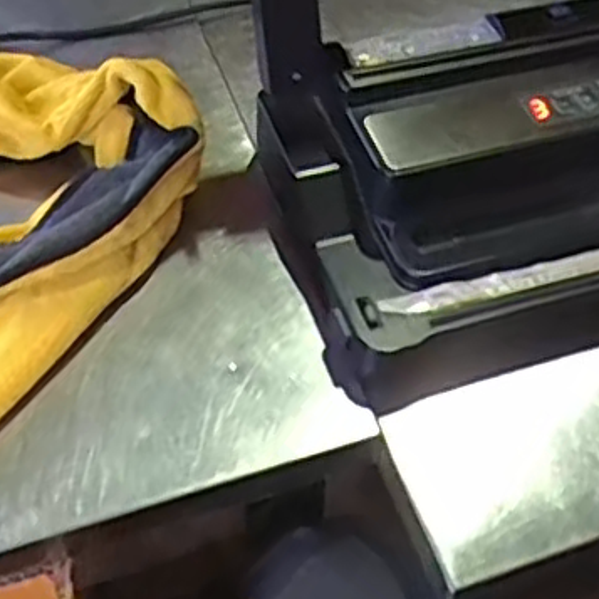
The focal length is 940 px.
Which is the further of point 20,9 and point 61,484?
point 20,9

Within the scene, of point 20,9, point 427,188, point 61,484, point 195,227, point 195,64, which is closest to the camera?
point 61,484

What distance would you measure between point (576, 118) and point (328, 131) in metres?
0.14

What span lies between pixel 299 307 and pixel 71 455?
14.6cm

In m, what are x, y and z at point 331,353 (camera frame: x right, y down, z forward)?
(0.018, 0.029, 0.515)

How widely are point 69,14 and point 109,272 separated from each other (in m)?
0.32

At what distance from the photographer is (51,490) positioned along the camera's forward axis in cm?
46.8

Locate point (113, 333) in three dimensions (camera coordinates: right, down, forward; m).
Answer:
(-0.103, 0.018, 0.525)

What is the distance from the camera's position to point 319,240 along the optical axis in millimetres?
527

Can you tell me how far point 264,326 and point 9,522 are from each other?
16.5cm

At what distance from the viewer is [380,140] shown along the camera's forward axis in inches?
20.48

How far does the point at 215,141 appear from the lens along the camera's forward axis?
0.63 meters

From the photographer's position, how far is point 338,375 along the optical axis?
0.51 meters

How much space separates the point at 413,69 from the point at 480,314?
0.497 ft

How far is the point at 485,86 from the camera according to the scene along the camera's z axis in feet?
1.78

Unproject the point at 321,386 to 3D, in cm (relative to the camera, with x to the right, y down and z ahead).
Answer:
(1.2, 4.6, 50.6)

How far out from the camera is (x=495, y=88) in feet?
1.78

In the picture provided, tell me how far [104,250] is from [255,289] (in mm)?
89

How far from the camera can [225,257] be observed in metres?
0.56

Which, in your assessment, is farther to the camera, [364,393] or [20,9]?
[20,9]

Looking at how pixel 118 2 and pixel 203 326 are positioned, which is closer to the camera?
pixel 203 326

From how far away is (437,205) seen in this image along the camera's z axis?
0.52 metres

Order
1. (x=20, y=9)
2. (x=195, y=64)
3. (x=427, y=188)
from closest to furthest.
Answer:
1. (x=427, y=188)
2. (x=195, y=64)
3. (x=20, y=9)
